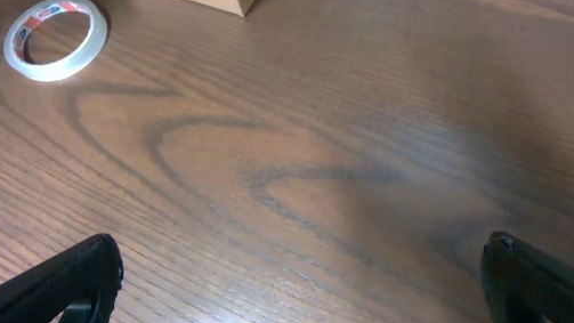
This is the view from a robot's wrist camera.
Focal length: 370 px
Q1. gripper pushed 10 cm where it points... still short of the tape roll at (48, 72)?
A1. Yes.

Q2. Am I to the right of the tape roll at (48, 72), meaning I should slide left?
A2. Yes.

